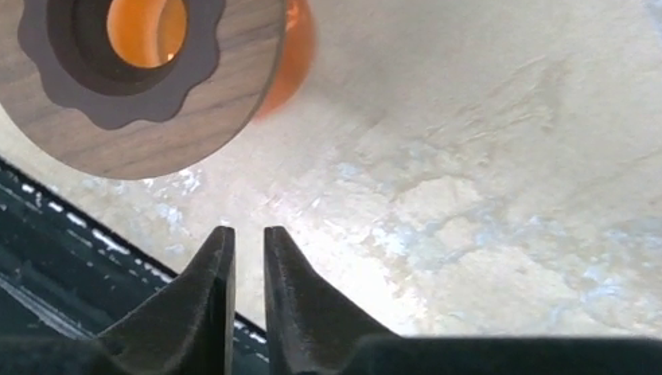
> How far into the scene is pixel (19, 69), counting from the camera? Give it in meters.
0.173
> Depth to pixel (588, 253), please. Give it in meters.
0.315
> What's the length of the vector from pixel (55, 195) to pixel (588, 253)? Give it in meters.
0.296
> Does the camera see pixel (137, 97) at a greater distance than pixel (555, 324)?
Nope.
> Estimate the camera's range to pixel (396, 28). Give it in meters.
0.300
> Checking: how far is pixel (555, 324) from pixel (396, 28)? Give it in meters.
0.175
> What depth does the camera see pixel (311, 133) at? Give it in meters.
0.314
